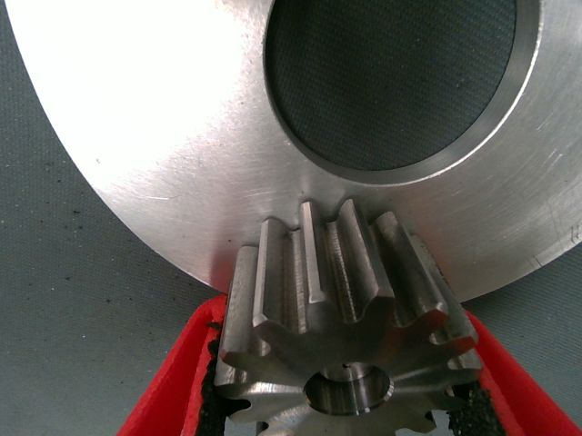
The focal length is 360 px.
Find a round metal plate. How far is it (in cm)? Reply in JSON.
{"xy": [152, 91], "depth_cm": 6.4}
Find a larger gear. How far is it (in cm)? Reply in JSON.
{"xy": [348, 336], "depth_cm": 6.0}
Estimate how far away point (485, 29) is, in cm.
6.9
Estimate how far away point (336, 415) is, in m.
0.071
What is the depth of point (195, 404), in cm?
6.1
